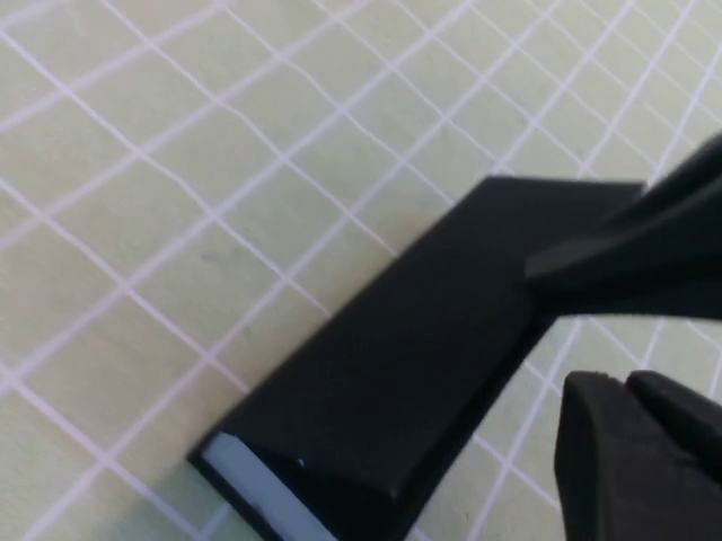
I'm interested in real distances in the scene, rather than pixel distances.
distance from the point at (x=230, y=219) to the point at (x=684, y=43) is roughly 40 cm
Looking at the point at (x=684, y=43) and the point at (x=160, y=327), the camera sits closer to the point at (x=160, y=327).
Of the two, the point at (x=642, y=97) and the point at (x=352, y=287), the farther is the point at (x=642, y=97).
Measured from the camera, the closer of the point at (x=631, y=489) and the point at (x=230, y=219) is the point at (x=631, y=489).
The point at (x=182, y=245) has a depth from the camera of 26 cm.
